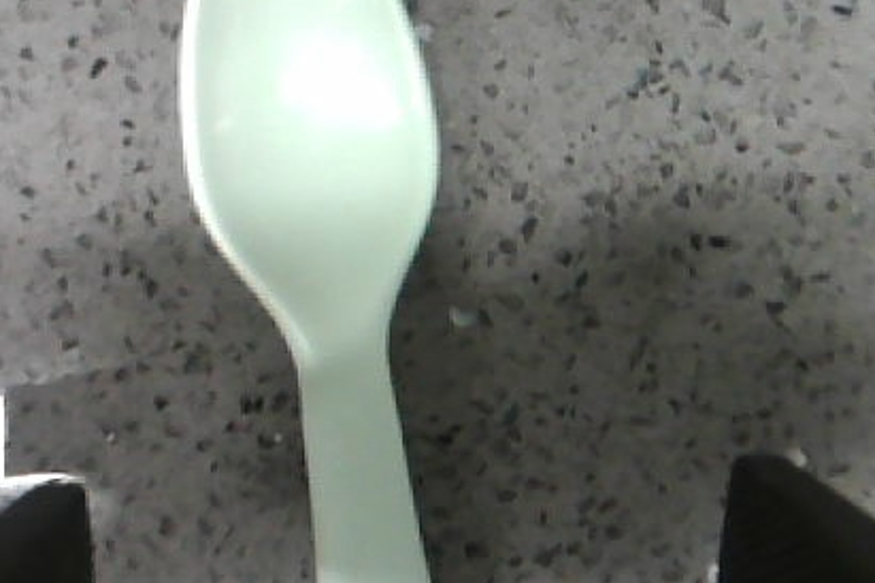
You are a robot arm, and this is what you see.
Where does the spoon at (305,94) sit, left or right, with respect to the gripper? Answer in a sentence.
Horizontally, the spoon at (305,94) is offset from the gripper to the left.
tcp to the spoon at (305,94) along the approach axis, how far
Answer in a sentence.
Measured along the approach axis, the fingertips are short of the spoon at (305,94) by 3.3 centimeters.
